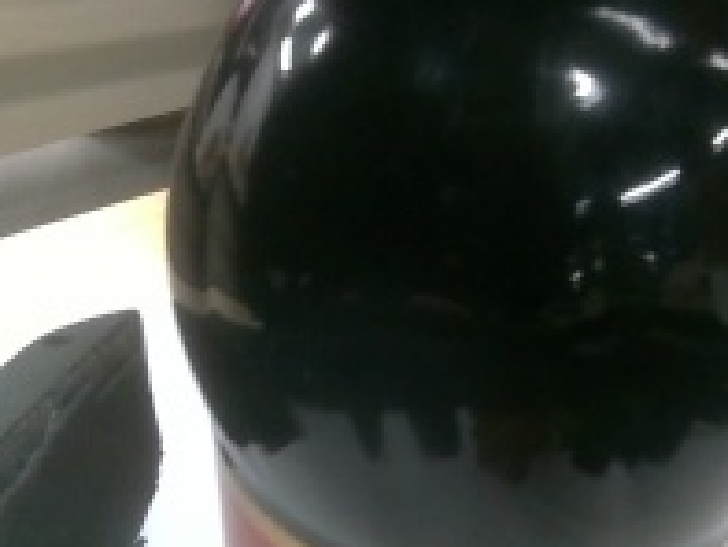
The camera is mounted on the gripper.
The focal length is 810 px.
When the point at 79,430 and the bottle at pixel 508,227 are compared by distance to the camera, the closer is the bottle at pixel 508,227.
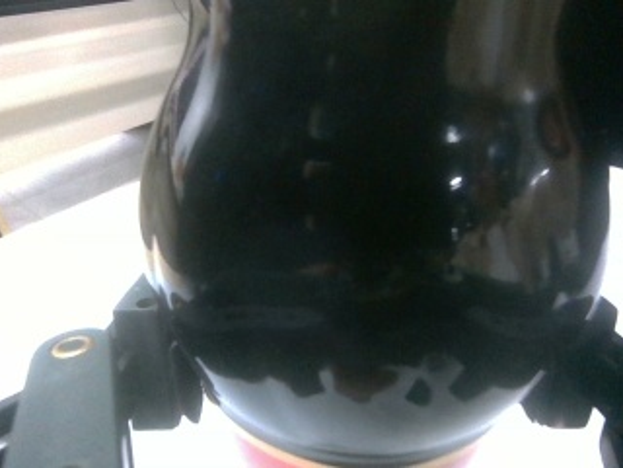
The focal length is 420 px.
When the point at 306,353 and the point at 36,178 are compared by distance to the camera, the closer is the point at 306,353.
